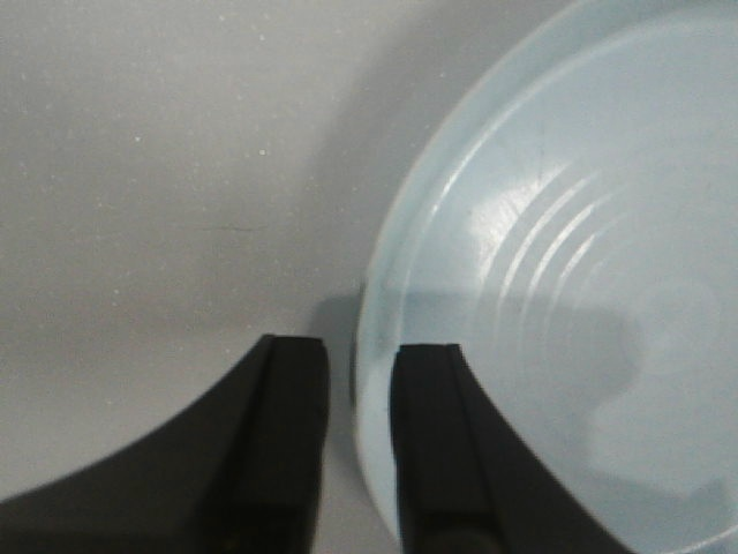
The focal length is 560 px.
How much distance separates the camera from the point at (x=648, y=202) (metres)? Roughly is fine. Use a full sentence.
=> The point at (x=648, y=202) sits 0.14 metres from the camera.
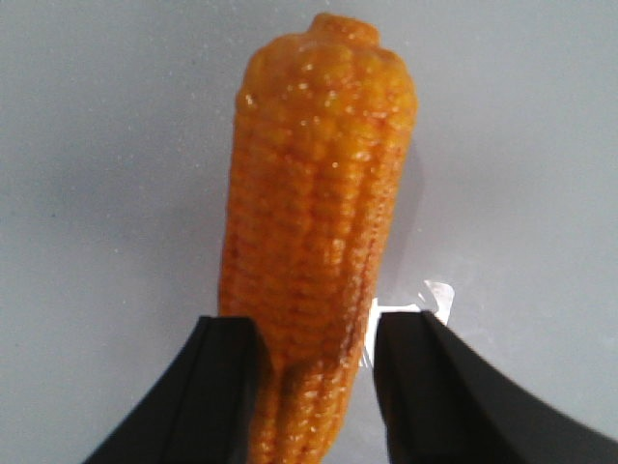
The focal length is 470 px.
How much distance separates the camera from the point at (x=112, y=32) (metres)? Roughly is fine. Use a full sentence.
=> The point at (x=112, y=32) sits 0.15 metres from the camera.
